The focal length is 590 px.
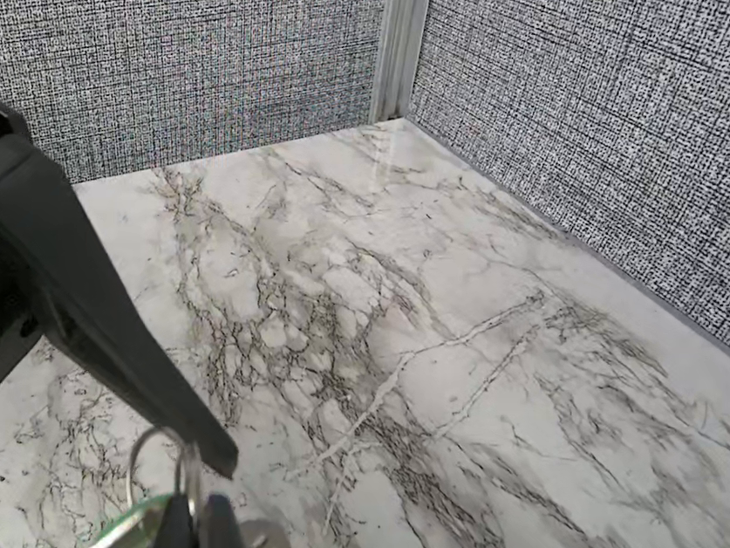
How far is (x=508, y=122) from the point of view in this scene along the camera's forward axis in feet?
2.48

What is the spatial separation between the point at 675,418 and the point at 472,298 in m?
0.16

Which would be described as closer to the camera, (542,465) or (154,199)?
(542,465)

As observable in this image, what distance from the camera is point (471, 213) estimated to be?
694 mm

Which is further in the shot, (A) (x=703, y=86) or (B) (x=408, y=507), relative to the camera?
(A) (x=703, y=86)

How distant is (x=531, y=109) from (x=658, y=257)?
193mm

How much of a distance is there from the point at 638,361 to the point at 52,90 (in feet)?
2.09

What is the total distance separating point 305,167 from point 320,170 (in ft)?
0.06

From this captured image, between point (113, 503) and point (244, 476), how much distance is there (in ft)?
0.29

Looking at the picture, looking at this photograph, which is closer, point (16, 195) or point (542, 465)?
point (16, 195)

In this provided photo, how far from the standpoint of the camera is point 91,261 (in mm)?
125

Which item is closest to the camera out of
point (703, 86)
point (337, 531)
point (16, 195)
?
point (16, 195)

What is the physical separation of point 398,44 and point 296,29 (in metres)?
0.16

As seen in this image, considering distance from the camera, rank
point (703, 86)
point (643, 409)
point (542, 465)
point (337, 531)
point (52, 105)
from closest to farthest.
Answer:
point (337, 531), point (542, 465), point (643, 409), point (703, 86), point (52, 105)

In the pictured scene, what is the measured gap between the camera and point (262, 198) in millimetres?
657

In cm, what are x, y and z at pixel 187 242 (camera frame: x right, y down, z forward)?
(-18.3, -3.0, 58.3)

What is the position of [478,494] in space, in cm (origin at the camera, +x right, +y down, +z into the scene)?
(6.6, 13.3, 44.2)

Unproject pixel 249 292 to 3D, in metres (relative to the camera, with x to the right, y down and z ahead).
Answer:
(-0.109, 0.016, 0.544)

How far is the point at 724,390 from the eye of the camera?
0.56m

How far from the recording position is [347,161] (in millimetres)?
741

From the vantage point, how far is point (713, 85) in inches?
22.75

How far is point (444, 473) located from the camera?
448mm

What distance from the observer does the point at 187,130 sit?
749mm
